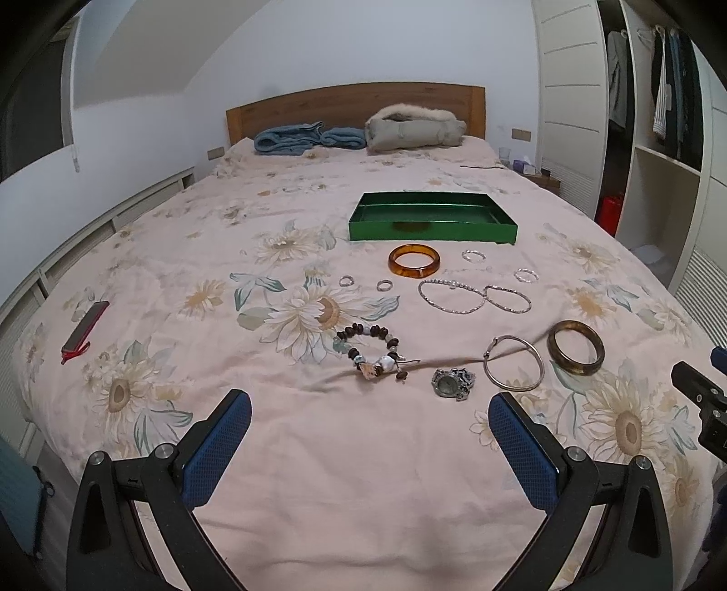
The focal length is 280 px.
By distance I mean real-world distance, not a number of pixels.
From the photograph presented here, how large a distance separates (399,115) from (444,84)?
0.530 meters

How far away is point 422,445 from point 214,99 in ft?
8.142

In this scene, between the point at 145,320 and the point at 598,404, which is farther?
the point at 145,320

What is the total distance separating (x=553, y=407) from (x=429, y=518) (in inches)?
5.91

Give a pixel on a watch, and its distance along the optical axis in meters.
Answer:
(452, 383), 0.244 meters

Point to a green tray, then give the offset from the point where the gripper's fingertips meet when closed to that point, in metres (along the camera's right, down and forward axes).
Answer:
[431,229], offset (0.105, -0.170, 0.321)

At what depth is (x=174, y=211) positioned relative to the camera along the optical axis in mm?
905

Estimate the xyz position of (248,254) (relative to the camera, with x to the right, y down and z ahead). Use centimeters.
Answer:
(-21.9, -10.0, 46.8)

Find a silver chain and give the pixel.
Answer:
[472,296]

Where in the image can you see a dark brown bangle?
[575, 354]

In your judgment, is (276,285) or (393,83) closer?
(276,285)

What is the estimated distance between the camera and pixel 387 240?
47.2cm

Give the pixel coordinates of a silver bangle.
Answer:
[514,361]

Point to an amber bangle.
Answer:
[414,259]

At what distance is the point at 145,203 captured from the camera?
1.373m

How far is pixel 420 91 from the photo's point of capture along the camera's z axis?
1430 mm

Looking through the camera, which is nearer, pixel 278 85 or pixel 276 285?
pixel 276 285

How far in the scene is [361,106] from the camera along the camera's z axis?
152.4cm

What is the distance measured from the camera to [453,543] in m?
0.134

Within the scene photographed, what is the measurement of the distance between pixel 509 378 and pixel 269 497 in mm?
237

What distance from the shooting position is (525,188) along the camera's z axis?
0.803m

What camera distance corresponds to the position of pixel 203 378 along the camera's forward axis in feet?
0.816

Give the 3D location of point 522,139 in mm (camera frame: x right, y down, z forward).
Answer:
(1150, -1277, 1592)
